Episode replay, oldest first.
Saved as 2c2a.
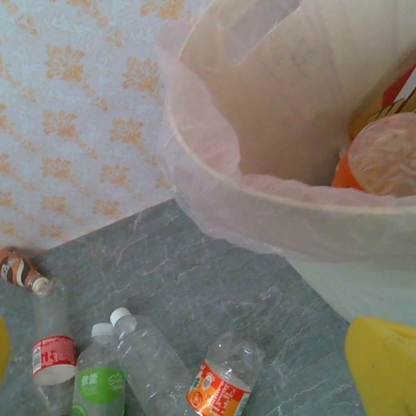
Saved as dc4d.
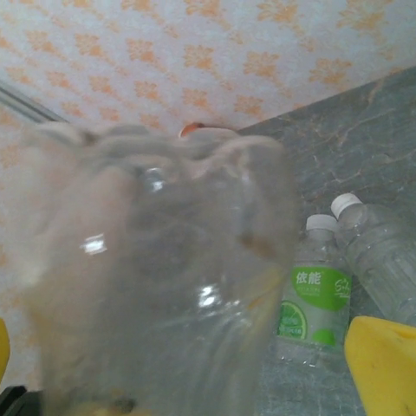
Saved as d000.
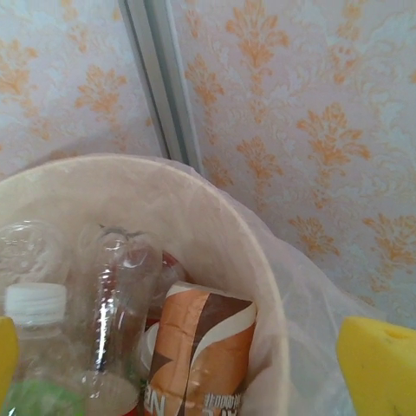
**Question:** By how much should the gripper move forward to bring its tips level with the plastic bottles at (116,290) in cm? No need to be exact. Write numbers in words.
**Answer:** Fourteen centimetres

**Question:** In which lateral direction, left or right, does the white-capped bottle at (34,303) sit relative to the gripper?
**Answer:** Left

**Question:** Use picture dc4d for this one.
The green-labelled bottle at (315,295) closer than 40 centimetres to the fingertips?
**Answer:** Yes

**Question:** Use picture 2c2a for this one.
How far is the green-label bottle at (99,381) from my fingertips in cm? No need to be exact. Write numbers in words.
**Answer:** Thirty-nine centimetres

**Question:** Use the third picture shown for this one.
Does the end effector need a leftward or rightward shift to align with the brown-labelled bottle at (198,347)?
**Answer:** Right

